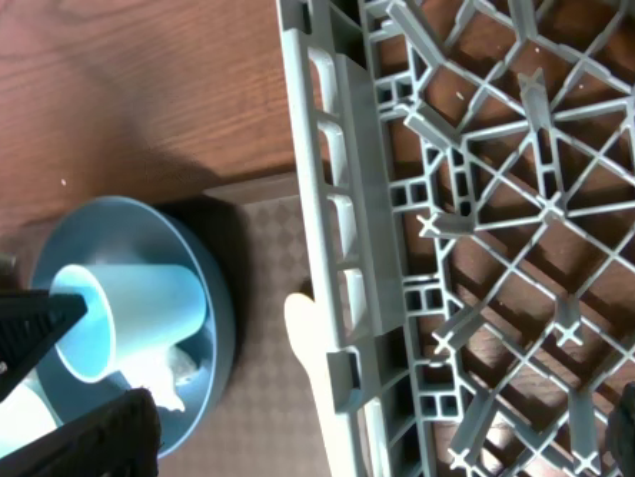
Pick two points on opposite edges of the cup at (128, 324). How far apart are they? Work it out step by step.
Physical span ~ 6.4 cm
Edge pixels: (128, 265), (128, 363)
Span in pixels = 363 - 265 = 98 px
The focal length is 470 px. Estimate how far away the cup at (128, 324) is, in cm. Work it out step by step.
Depth = focal length * physical span / span in pixels = 470 * 6.4 / 98 = 30.7 cm
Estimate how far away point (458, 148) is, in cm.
27.7
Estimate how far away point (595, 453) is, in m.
0.19
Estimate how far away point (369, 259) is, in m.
0.26
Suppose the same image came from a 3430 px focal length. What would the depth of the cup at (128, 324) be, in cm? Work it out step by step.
Depth = focal length * physical span / span in pixels = 3430 * 6.4 / 98 = 224.0 cm
